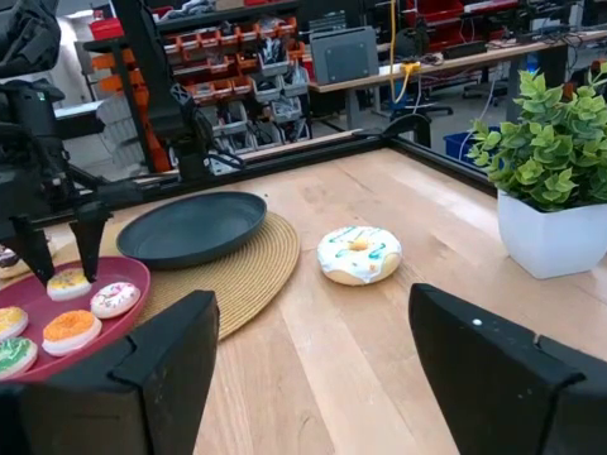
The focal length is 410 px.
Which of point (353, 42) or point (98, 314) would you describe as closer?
point (98, 314)

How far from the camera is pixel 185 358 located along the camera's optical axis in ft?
0.24

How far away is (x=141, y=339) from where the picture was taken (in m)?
0.07

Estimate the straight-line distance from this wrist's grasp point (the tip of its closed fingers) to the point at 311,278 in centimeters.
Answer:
30.3

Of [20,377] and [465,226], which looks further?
[465,226]

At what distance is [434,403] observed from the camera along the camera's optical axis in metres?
0.27

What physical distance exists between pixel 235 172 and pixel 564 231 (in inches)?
21.29

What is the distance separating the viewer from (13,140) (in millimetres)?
347

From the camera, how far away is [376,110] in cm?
322.3

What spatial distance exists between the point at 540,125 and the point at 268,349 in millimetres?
267

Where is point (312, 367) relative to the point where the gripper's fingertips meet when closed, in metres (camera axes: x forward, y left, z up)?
(0.195, -0.003, -0.085)

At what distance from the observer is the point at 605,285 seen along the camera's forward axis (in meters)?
0.35

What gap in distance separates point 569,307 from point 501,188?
0.11 metres

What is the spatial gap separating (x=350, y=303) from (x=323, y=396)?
0.10m

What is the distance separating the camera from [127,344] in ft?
0.22

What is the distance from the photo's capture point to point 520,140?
0.33 meters

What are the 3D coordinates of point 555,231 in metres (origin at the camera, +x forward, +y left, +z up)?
(0.342, -0.202, -0.004)

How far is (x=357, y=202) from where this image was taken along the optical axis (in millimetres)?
575

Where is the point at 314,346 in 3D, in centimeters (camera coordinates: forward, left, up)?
(32.3, -0.8, -9.4)

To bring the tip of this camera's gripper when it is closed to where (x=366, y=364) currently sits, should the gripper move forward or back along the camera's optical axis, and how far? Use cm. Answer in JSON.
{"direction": "forward", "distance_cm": 19.1}

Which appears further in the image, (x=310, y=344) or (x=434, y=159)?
(x=434, y=159)

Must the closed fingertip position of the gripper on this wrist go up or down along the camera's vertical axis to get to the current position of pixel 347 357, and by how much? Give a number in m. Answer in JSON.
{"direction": "down", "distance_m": 0.078}

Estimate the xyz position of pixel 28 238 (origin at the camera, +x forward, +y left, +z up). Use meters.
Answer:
(0.382, 0.270, -0.011)

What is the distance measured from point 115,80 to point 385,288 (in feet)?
8.98

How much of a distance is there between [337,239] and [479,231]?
15.8cm

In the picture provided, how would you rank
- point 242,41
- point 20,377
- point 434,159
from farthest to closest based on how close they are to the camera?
point 242,41 → point 434,159 → point 20,377

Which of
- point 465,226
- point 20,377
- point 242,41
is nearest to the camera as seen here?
point 20,377
